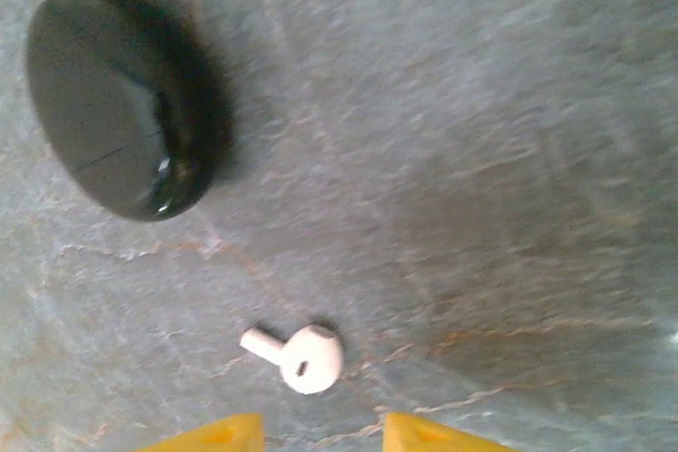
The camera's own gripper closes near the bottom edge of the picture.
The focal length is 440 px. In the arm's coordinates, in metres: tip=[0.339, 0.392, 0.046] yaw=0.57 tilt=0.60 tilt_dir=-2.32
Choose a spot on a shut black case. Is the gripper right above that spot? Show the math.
Shut black case: pixel (126, 107)
Spot straight below the gripper: (378, 361)
Error right in the image ≈ -0.050 m
Error up in the image ≈ 0.059 m
Image right, in the arm's axes = (cos(yaw), sin(yaw)) = (cos(0.57), sin(0.57)) = (0.842, 0.540)
Image up, in the arm's axes = (-sin(yaw), cos(yaw)) = (-0.540, 0.842)
Move = error right × image right + error up × image up = -0.050 × (0.842, 0.540) + 0.059 × (-0.540, 0.842) = (-0.074, 0.023) m
Target = tip + move = (0.339, 0.392) + (-0.074, 0.023) = (0.265, 0.415) m
Distance to move = √((-0.074)² + 0.023²) = 0.077 m
Lined up (within 0.02 m)? 0.077 ≥ 0.02, so no
